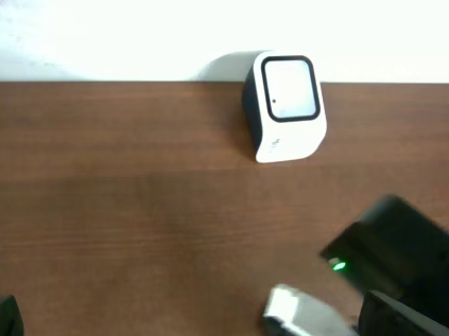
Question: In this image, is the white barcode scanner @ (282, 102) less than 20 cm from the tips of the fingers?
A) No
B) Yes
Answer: A

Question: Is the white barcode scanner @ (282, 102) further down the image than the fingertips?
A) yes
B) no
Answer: B

